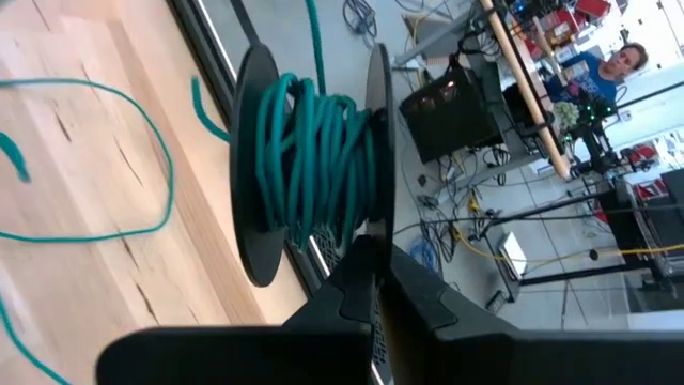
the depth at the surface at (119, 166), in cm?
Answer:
Approximately 25.4 cm.
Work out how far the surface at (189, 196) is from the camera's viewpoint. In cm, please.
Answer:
Approximately 28.6 cm.
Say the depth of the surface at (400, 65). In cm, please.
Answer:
Approximately 255.4 cm.
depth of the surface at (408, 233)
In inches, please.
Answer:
Approximately 76.8 in.
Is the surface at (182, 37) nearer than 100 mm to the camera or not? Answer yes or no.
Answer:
No.
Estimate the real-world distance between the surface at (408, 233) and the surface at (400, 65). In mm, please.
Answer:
Approximately 1321 mm.
